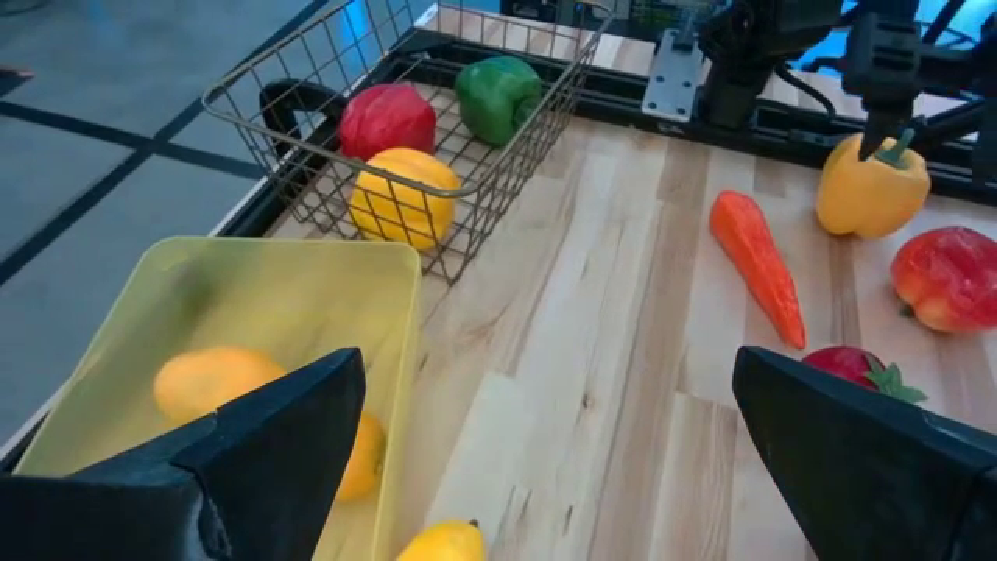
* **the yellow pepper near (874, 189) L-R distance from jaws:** Right 28.5 centimeters.
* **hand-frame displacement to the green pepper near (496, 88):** Left 1.8 centimeters, then up 6.8 centimeters, then forward 40.4 centimeters.
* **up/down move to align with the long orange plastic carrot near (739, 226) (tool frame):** Down 4.0 centimeters.
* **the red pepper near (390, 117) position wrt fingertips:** Left 10.9 centimeters, then up 4.4 centimeters, then forward 36.0 centimeters.
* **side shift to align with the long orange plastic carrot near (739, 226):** Right 18.3 centimeters.
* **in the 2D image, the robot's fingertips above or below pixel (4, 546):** Above.
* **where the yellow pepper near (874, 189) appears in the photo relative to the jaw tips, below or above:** Above.
